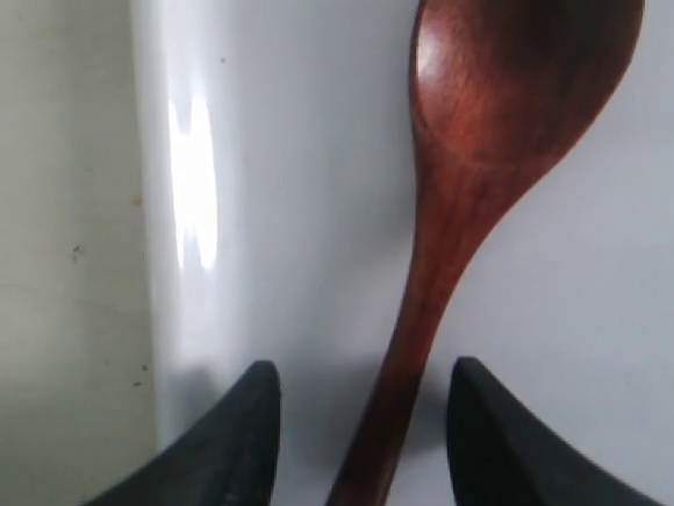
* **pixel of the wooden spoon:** <510, 104>
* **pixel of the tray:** <279, 175>
